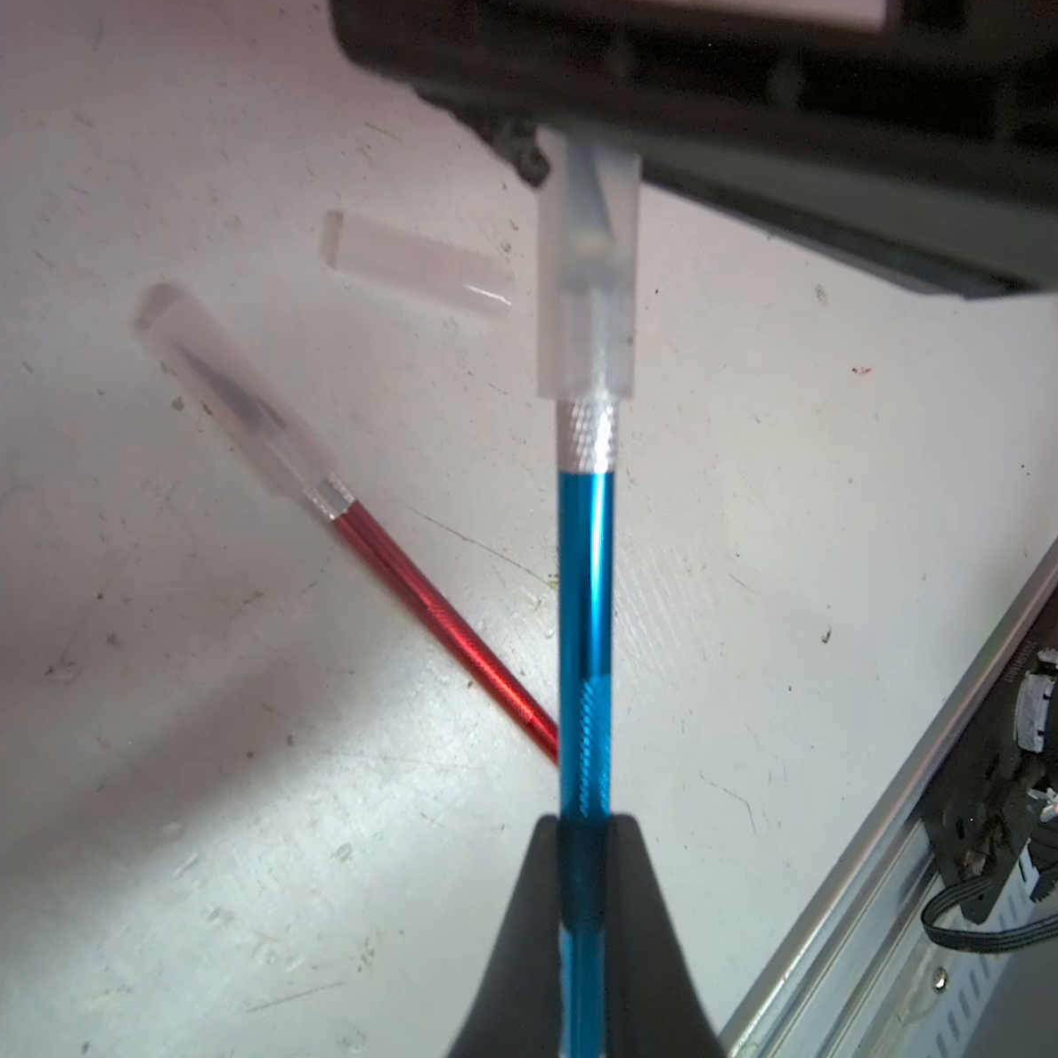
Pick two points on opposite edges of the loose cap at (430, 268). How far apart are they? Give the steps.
True span ≈ 4.7 cm
Edges: (323, 233), (514, 296)
Span in pixels = √((514 − 323)² + (296 − 233)²) = 201 px
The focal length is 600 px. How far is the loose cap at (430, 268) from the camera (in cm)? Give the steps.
Distance from the camera = focal length × true span ÷ span in pixels = 600 × 4.7 ÷ 201 = 14.0 cm
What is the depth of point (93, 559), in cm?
11.2
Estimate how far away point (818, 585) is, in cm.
22.5
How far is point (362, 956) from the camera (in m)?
0.137
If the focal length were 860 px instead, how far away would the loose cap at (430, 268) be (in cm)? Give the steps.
Distance from the camera = focal length × true span ÷ span in pixels = 860 × 4.7 ÷ 201 = 20.1 cm
